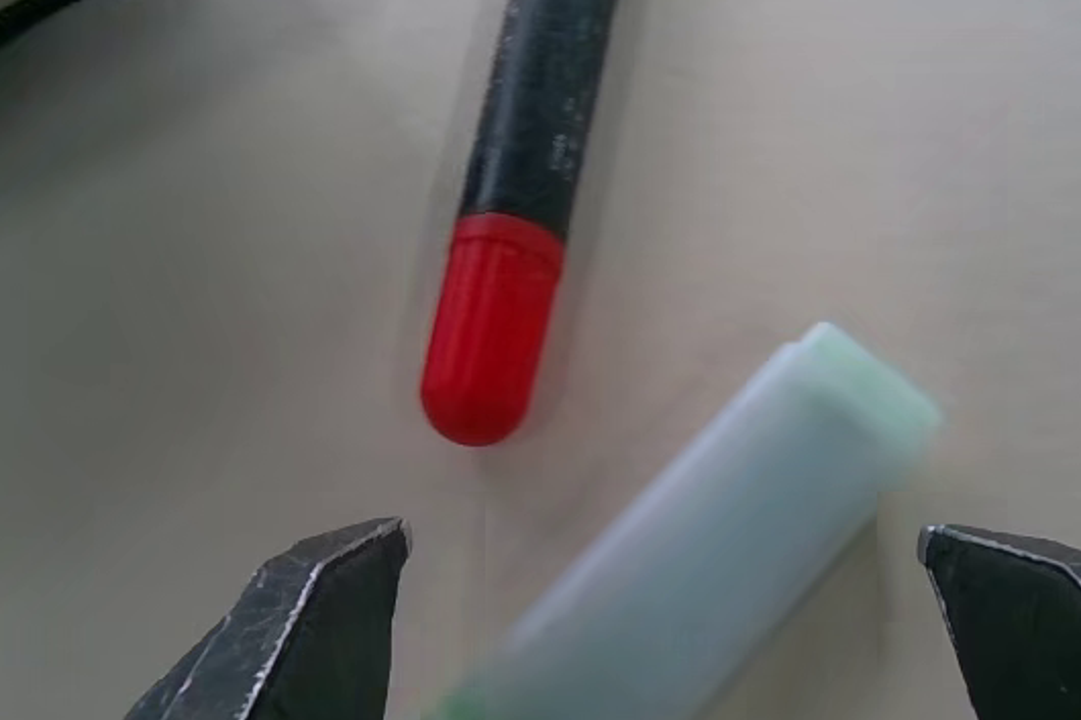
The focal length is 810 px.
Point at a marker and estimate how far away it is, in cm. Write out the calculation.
Pixel: (523, 174)
Opposite edges: (465, 191), (569, 213)
Apparent size = √((569 − 465)² + (213 − 191)²) = 106 px
Actual size ≈ 1.6 cm
Distance from the camera = focal length × actual size / apparent size = 810 × 1.6 / 106 = 12.2 cm
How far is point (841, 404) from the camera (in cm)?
11.3
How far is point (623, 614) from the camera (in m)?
0.110
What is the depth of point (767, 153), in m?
0.129
